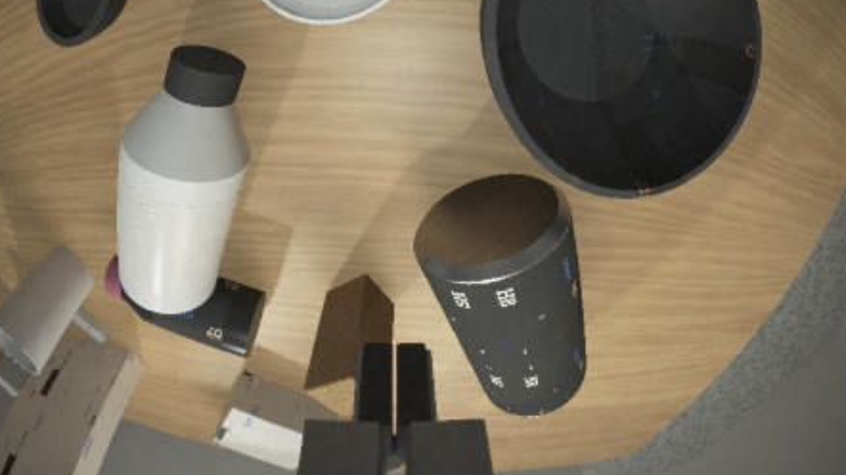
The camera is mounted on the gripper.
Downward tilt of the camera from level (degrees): 54 deg
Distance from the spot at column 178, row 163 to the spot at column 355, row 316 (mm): 111 millimetres
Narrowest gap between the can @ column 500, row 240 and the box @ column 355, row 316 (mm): 36 millimetres
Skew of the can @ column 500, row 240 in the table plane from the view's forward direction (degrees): 20 deg
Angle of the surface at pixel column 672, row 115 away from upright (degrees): 24 deg
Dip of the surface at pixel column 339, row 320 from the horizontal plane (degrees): 90 deg
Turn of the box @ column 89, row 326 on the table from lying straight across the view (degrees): 56 deg
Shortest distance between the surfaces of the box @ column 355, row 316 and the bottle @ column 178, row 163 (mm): 61 millimetres
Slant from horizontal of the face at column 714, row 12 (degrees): 73 deg
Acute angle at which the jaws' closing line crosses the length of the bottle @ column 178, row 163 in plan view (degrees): 62 deg
